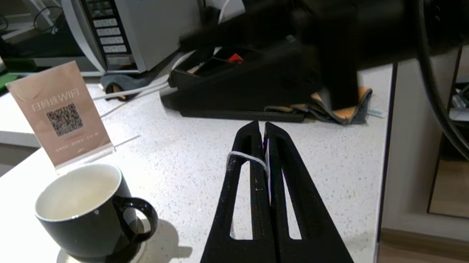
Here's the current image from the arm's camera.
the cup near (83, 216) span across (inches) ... 5
